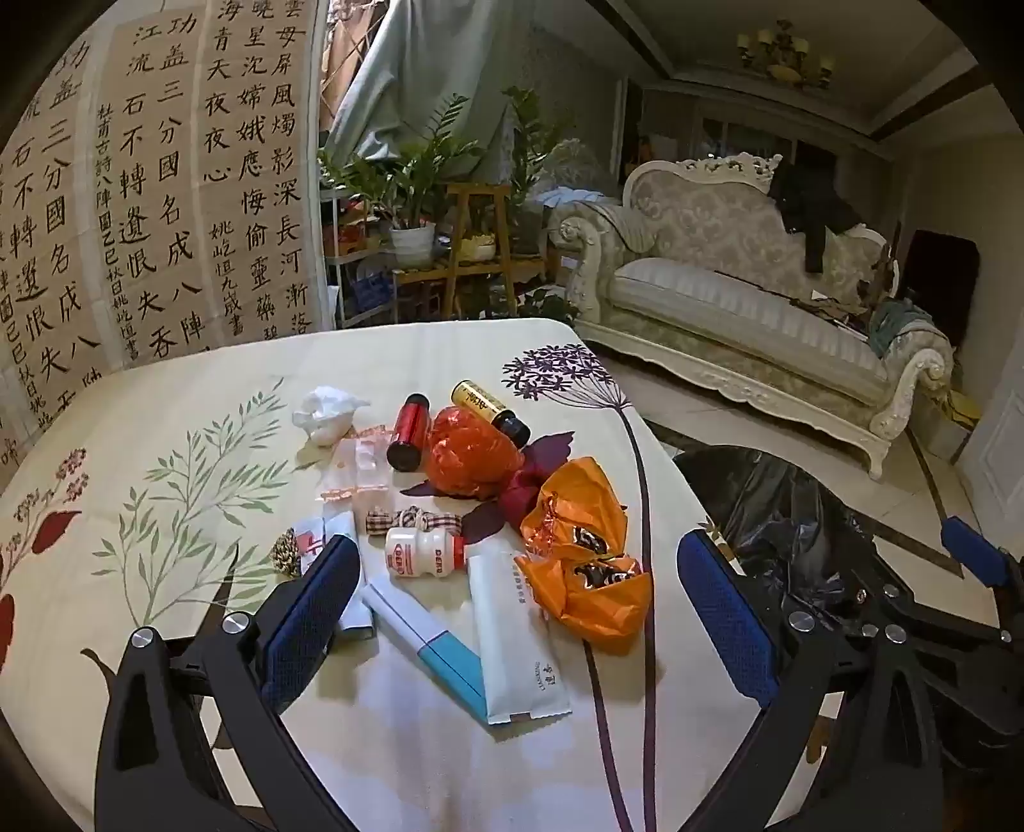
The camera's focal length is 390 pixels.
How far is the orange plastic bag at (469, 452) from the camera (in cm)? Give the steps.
Physical size ≈ 4.8 cm
Opposite edges: (440, 490), (491, 425)
Size in the image = √((491 - 440)² + (490 - 425)²) = 83 px
Distance = focal length × physical size / size in the image = 390 × 4.8 / 83 = 22.6 cm
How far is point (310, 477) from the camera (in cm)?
24.2
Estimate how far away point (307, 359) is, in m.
0.377
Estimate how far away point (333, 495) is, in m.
0.214
